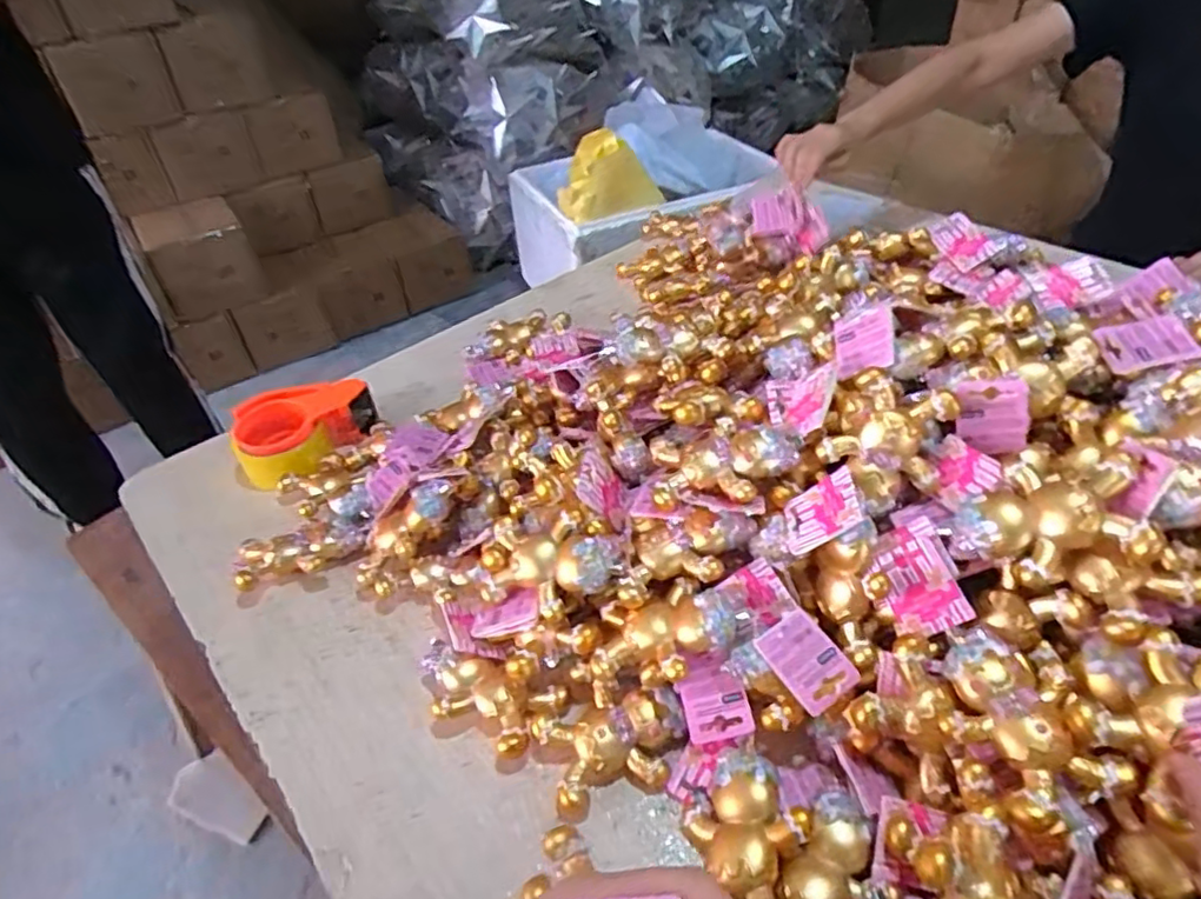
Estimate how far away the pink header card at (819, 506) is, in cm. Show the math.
Endpoints: (786, 536), (857, 491)
Physical size ≈ 5.8 cm
Size in pixels = sqrt((857 - 786)^2 + (536 - 491)^2) = 84 px
Focal length ≈ 700 px
Depth = focal length * physical size / size in pixels = 700 * 5.8 / 84 = 48.3 cm
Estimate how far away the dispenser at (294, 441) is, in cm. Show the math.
Endpoints: (233, 454), (371, 394)
Physical size ≈ 16.6 cm
Size in pixels = sqrt((371 - 233)^2 + (454 - 394)^2) = 150 px
Depth = focal length * physical size / size in pixels = 700 * 16.6 / 150 = 77.5 cm
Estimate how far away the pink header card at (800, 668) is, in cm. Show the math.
Endpoints: (773, 624), (837, 701)
Physical size ≈ 6.7 cm
Size in pixels = sqrt((837 - 773)^2 + (701 - 624)^2) = 100 px
Depth = focal length * physical size / size in pixels = 700 * 6.7 / 100 = 46.9 cm
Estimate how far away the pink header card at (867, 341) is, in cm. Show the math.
Endpoints: (889, 305), (838, 378)
Physical size ≈ 7.0 cm
Size in pixels = sqrt((889 - 838)^2 + (378 - 305)^2) = 89 px
Depth = focal length * physical size / size in pixels = 700 * 7.0 / 89 = 55.1 cm
